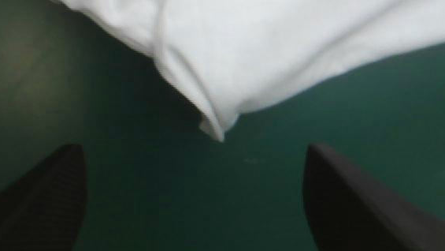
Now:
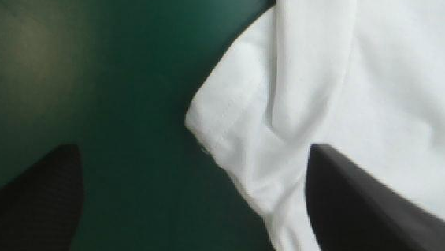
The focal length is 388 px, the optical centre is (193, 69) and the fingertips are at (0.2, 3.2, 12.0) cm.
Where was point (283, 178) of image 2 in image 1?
out of view
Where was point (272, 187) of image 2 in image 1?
[141, 9]
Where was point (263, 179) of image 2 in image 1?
[127, 3]
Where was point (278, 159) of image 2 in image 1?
out of view
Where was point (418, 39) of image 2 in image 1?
out of view
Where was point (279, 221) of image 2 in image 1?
[160, 44]
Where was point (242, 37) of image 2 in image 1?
out of view
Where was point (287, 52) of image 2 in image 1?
out of view
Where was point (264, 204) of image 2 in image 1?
[137, 32]
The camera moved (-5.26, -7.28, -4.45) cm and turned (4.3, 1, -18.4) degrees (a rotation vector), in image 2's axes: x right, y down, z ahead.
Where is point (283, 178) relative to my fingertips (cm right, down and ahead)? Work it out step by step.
Same point in image 1: out of view, so can't triangulate
Estimated depth ≈ 18.8 cm
Right of the camera = (x − centre x) × depth ÷ focal length = (283 − 193) × 18.8 ÷ 388 = 4.4 cm
Down from the camera = (y − centre y) × depth ÷ focal length = (178 − 69) × 18.8 ÷ 388 = 5.3 cm
From the fingertips = (right, down, depth) − fingertips = (4.4, 5.3, 18.8) − (0.2, 3.2, 12.0) = (4.2, 2.1, 6.8) cm
Between the fingers? no
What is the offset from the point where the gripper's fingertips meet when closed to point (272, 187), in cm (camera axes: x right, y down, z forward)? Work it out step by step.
Same point in image 1: (141, 9)
Lens distortion: small
Without the rotation = (141, 9) rotated by (-4.3, -1, 18.4) degrees = (152, 24)
Shift in y = 24 − 187 = -163 px
Pixels from centre = 24 − 69 = -45 px
Depth = (focal length × move down − pixels from centre × move ahead) ÷ shift = (388 × (-7.28) − (-45) × (-4.45)) ÷ (-163) = (-2824.64 − 200.25) ÷ (-163) = -3024.89 ÷ (-163) = 18.6 cm
Right of the camera = (x − centre x) × depth ÷ focal length = (272 − 193) × 18.6 ÷ 388 = 3.8 cm
Down from the camera = (y − centre y) × depth ÷ focal length = (187 − 69) × 18.6 ÷ 388 = 5.7 cm
From the fingertips = (right, down, depth) − fingertips = (3.8, 5.7, 18.6) − (0.2, 3.2, 12.0) = (3.6, 2.5, 6.6) cm
Between the fingers? no
